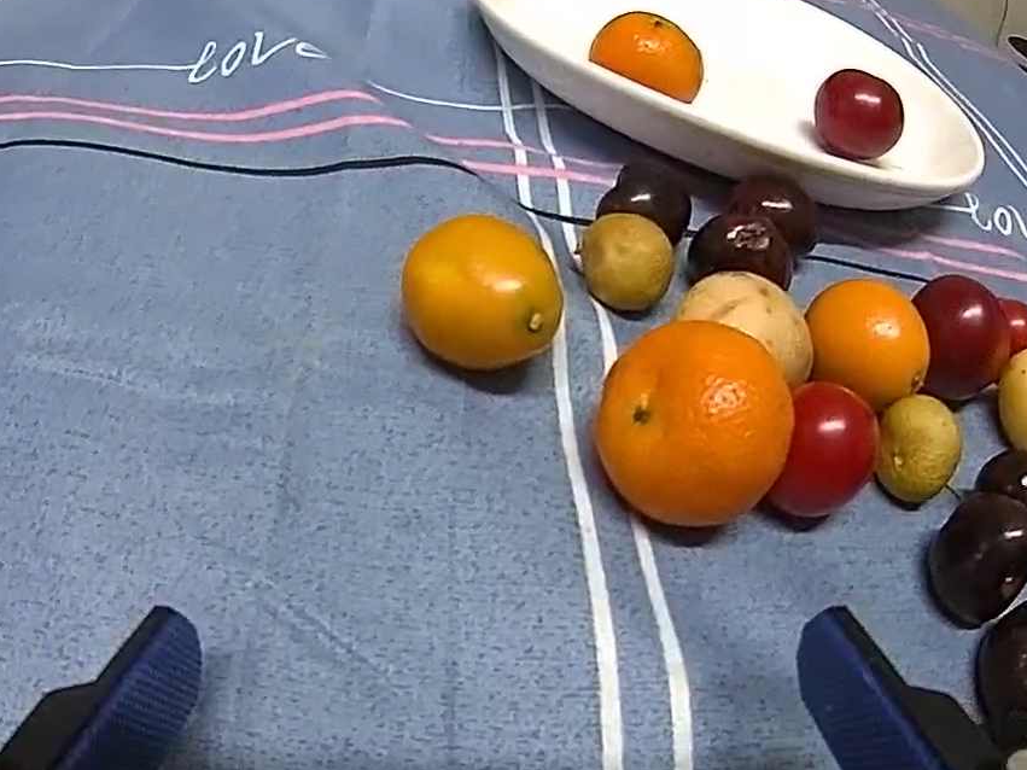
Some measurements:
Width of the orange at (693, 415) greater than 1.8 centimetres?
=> Yes
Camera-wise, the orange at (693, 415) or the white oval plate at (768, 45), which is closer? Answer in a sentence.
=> Measured from the camera, the closer of the orange at (693, 415) and the white oval plate at (768, 45) is the orange.
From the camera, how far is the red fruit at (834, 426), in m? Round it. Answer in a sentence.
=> The red fruit at (834, 426) lies at roughly 0.16 metres from the camera.
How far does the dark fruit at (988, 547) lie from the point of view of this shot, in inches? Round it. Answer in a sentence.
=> The dark fruit at (988, 547) is at a depth of 6 inches.
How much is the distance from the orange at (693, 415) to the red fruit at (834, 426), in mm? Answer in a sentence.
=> Taking depth into account, the orange at (693, 415) and the red fruit at (834, 426) are 40 millimetres apart.
